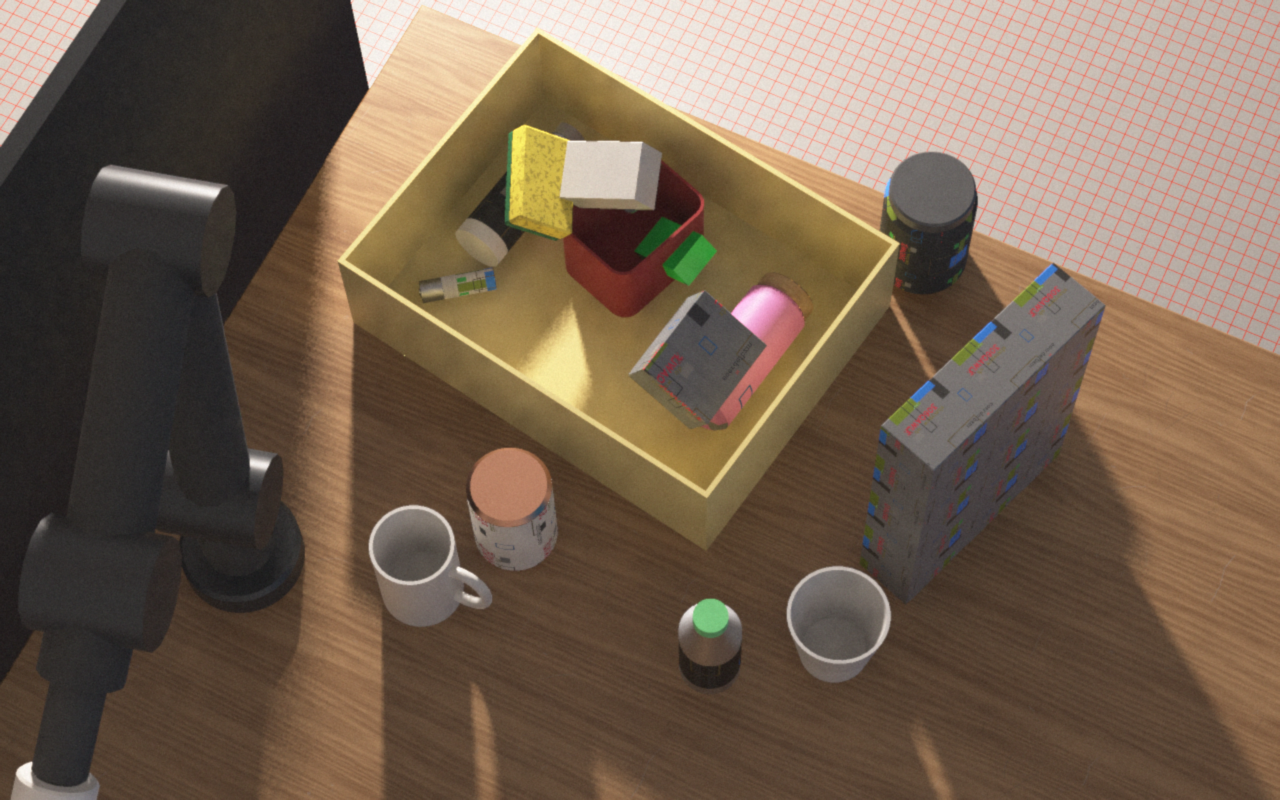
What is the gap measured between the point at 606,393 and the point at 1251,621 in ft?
2.00

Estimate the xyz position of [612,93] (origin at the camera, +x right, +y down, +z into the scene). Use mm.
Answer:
(-26, -285, 2428)

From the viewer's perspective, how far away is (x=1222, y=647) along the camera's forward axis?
228.2cm

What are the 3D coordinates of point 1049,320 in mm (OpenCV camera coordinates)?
(328, -64, 2092)

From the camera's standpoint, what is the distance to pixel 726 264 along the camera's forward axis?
2450 millimetres

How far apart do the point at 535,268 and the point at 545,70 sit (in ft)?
0.63

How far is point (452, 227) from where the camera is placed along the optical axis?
2472 millimetres

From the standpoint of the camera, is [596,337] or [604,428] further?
[596,337]

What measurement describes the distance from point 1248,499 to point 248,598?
0.89 meters

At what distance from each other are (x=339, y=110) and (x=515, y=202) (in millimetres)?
494

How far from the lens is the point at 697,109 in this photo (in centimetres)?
335.7

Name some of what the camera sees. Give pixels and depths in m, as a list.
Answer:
- battery [457, 285]: 2.423 m
- sponge [537, 184]: 2.345 m

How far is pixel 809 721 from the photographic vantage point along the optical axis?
226.0cm

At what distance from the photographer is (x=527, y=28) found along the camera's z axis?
3.42 m

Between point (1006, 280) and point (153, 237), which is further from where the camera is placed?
point (1006, 280)

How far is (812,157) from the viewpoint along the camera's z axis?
3.32 metres

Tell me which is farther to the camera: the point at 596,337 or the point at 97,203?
the point at 596,337

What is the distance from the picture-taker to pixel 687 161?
2.44 meters
